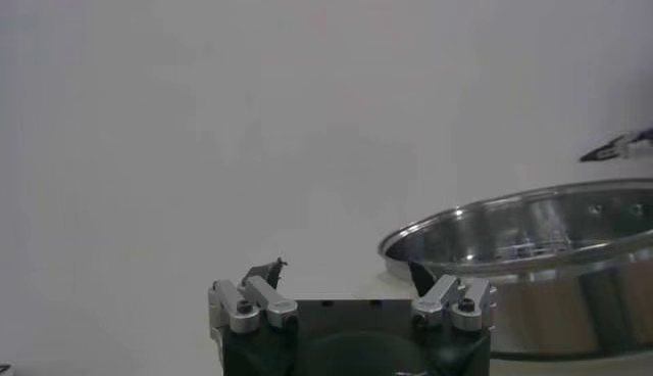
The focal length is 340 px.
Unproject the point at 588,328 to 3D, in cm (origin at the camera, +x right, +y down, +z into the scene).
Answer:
(16.7, 8.9, 21.3)

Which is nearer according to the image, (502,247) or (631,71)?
(502,247)

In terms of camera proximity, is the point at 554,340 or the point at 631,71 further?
the point at 631,71

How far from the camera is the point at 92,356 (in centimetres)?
55.8

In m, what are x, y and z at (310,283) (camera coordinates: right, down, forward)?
(-0.033, 0.175, 0.628)

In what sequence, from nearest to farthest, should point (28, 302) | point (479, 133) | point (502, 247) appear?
point (502, 247), point (28, 302), point (479, 133)

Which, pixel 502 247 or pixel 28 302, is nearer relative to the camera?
pixel 502 247

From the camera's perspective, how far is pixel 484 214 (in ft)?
1.514

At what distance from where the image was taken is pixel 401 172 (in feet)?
2.174

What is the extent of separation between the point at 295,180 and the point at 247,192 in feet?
0.291

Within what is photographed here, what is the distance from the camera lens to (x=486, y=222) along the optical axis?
461mm

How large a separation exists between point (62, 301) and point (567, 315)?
2.250 feet

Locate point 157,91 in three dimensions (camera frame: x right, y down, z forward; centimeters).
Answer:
(-28.7, -16.5, 56.2)

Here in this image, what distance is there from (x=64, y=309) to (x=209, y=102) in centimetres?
41.6

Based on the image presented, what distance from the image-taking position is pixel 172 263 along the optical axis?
578mm

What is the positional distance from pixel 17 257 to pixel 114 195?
0.568ft

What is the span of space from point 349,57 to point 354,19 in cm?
7.3

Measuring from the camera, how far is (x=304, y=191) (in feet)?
2.039

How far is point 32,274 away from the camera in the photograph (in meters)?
0.536

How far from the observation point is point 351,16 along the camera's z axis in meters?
0.633

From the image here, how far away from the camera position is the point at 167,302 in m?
0.578

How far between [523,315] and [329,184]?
1.434ft

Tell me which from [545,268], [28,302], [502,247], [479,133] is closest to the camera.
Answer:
[545,268]
